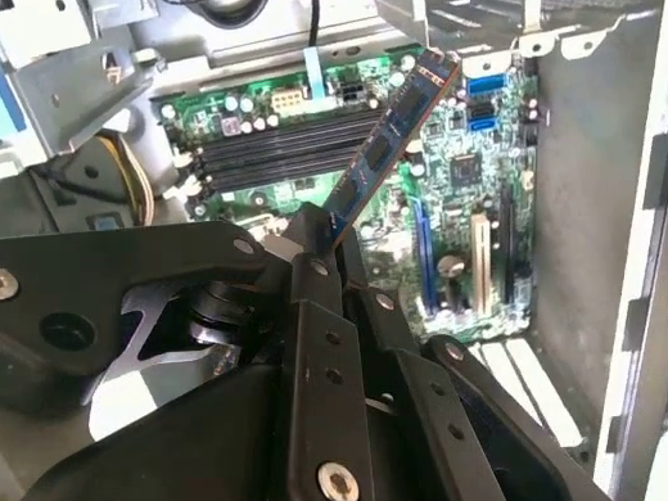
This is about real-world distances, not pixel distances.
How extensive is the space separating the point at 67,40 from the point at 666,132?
221 mm

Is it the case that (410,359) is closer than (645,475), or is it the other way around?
(410,359)

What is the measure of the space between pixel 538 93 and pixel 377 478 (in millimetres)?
321

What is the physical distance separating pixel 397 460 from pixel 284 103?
27.6cm

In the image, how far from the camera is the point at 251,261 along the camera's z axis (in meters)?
0.107

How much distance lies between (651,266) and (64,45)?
0.249 metres

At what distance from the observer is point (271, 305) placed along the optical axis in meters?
0.110

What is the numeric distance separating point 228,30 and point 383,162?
0.224m

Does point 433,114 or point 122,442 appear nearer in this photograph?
point 122,442

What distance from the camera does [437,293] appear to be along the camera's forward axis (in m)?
0.409

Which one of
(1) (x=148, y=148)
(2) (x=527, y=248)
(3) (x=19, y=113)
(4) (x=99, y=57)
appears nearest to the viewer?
(3) (x=19, y=113)

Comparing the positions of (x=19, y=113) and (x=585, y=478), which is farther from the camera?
(x=19, y=113)

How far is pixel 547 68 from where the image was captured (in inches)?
12.54

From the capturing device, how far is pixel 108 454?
5.8cm

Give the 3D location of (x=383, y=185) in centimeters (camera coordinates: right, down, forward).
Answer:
(3.5, -4.6, 36.4)

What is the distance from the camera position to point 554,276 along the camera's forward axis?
1.230ft

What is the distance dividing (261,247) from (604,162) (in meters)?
0.234

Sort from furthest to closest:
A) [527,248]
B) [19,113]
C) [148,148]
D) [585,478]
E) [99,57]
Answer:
[527,248]
[148,148]
[99,57]
[19,113]
[585,478]

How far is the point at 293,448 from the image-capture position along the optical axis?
64mm

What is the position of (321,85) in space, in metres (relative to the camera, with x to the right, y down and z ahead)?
(-0.008, -0.100, 0.308)

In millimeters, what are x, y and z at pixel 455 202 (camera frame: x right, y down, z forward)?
(88, -35, 374)

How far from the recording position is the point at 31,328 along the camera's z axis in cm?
6.4

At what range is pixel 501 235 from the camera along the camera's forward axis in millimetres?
382
